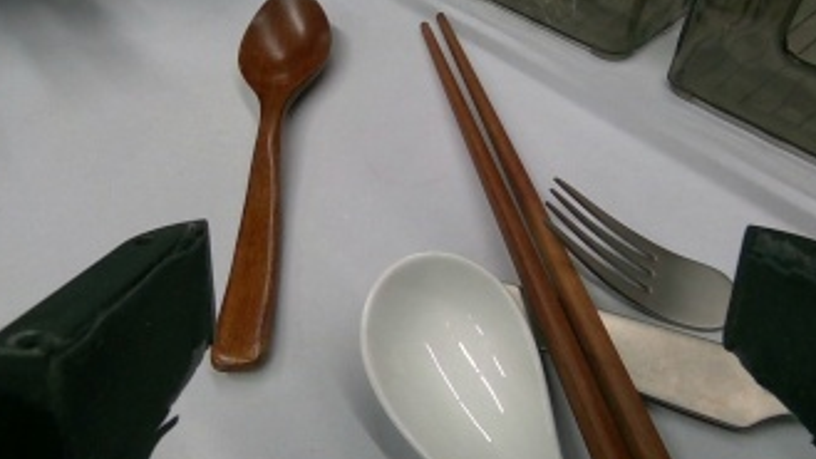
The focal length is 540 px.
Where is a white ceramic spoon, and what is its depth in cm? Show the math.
Location: (452, 363)
Edge pixels: (382, 402), (538, 363)
Span in pixels = sqrt((538 - 382)**2 + (402 - 363)**2) = 161 px
Physical span ~ 3.9 cm
Depth = focal length * physical span / span in pixels = 540 * 3.9 / 161 = 13.1 cm
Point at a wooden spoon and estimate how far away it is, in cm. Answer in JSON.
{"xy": [283, 48], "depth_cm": 22.9}
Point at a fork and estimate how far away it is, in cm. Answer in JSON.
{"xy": [670, 286], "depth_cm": 15.5}
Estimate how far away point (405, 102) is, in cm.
22.3
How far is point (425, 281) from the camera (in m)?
0.14
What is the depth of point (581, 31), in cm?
23.1
